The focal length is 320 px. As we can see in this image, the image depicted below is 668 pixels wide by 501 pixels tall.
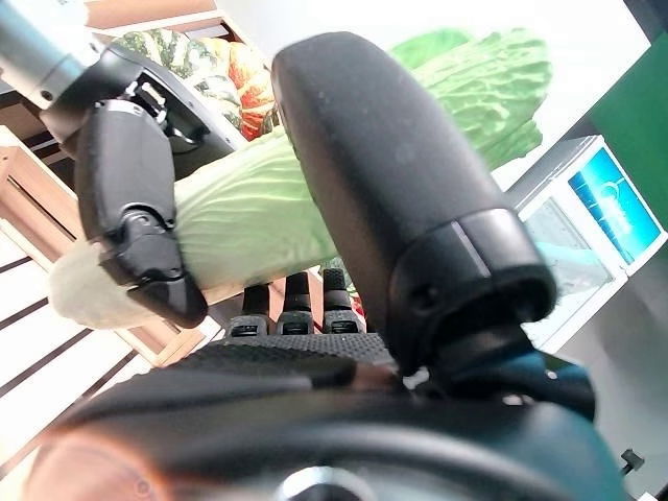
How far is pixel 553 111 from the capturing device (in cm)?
111.2

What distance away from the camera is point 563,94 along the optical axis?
1101 millimetres

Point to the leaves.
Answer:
(262, 219)

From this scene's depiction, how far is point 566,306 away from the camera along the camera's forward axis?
1250 mm

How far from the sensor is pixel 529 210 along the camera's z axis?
115.3 cm

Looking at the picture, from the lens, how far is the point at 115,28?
0.54 m

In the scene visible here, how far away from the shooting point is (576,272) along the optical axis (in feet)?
3.98

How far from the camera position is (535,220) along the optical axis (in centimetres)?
118.3
